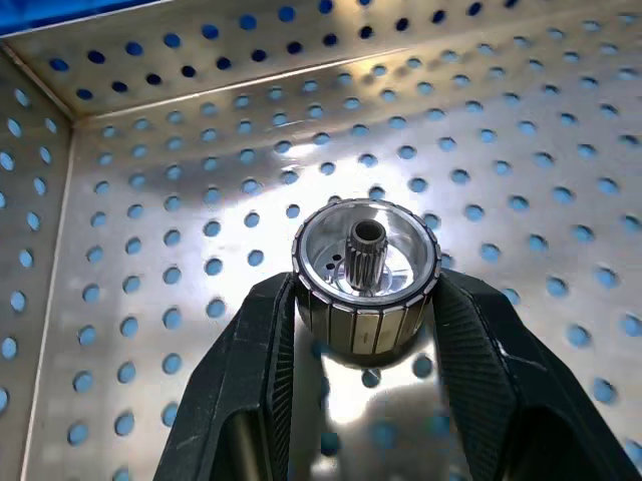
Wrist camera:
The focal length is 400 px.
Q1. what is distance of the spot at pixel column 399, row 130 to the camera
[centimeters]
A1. 14.5 cm

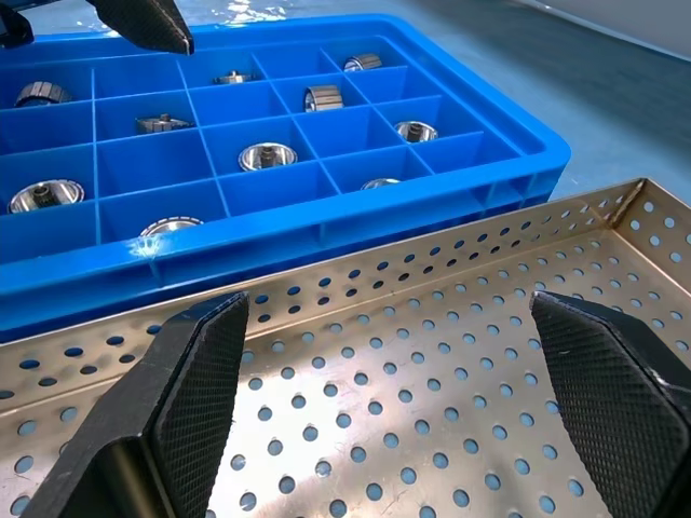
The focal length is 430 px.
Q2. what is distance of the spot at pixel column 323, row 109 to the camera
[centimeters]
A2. 27.6 cm

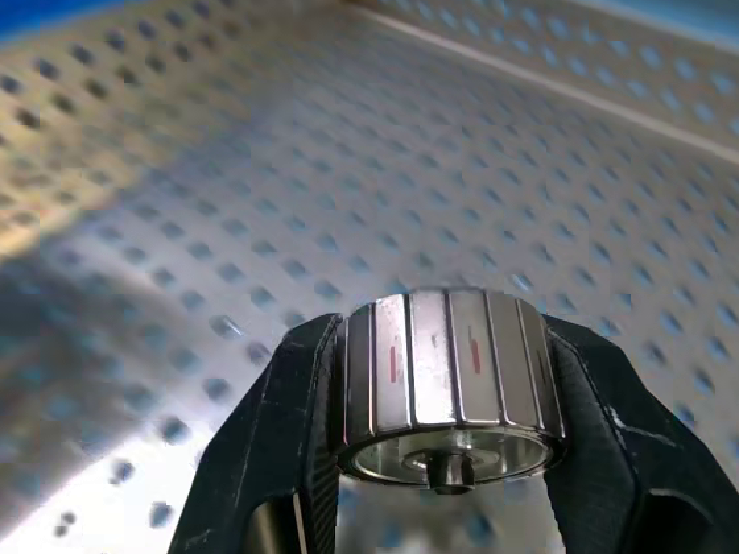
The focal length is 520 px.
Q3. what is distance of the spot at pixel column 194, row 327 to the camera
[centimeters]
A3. 15.5 cm

